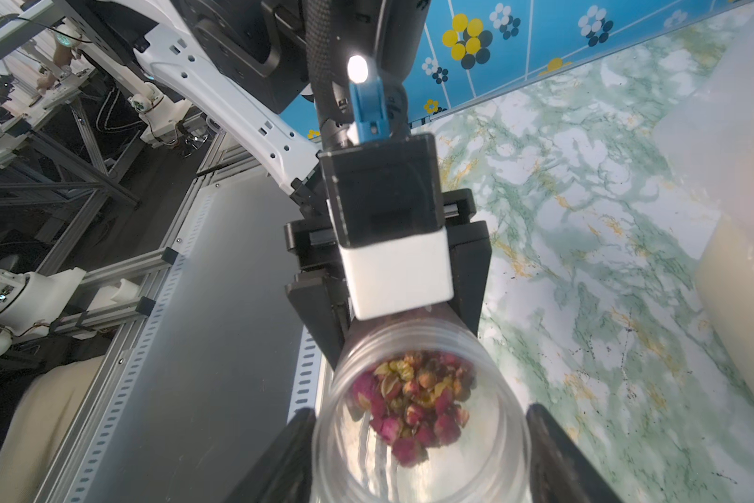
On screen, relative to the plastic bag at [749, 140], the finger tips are lower.
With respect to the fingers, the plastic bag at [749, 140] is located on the right.
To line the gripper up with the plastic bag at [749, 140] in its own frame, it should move 16.4 cm to the right and 6.2 cm up.
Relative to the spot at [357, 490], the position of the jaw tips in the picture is higher.
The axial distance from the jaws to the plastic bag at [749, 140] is 9.7 cm.
